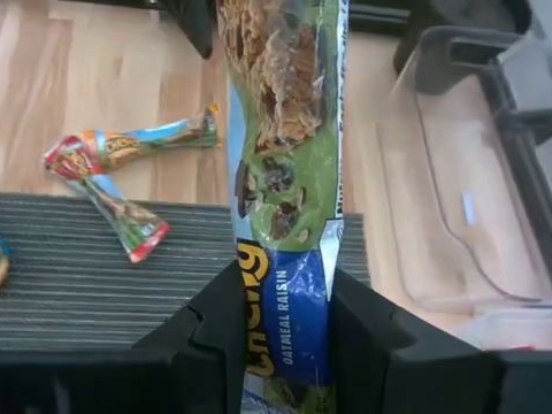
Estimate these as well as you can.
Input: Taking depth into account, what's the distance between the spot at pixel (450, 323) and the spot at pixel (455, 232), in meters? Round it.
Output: 0.10
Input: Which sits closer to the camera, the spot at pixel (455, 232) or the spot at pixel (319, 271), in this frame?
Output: spot at pixel (319, 271)
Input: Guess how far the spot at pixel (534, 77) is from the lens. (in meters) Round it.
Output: 0.48
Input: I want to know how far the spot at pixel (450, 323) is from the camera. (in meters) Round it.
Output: 0.36
